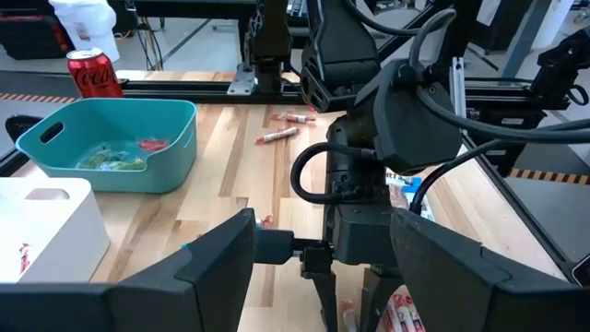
Input: What's the camera-distance offset of the surface at (504,15) beyond the surface at (423,317) (centimeters)?
Output: 311.9
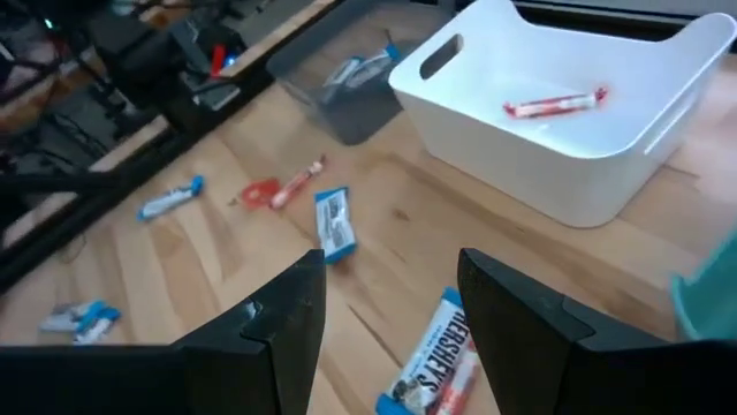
Input: What's the camera-distance offset of the surface at (580,141) beyond the surface at (476,394) (centimeters)?
Output: 7.7
